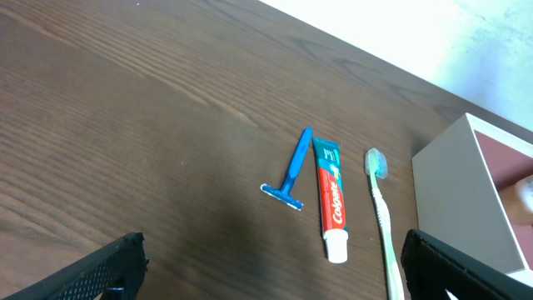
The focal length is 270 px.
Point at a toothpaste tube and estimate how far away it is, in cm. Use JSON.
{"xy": [326, 148], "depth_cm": 31.6}
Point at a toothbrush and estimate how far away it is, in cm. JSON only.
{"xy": [376, 169], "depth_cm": 32.4}
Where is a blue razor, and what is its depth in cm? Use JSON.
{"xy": [280, 194], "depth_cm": 26.1}
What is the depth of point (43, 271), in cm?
17.0
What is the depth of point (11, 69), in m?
0.254
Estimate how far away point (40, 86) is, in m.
0.253
